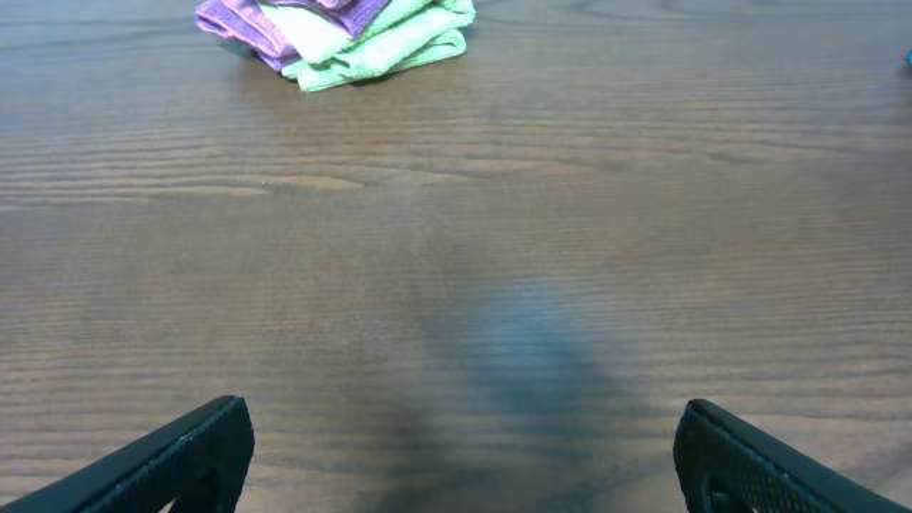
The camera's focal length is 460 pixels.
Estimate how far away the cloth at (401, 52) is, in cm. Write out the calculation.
True size ≈ 14.8 cm
Edges: (294, 79), (463, 37)
Size in pixels = √((463 - 294)² + (79 - 37)²) = 174 px
Depth = focal length · true size / size in pixels = 460 · 14.8 / 174 = 39.1 cm
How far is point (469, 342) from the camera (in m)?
0.234
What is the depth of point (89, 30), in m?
0.455
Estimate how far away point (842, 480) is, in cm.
6.2
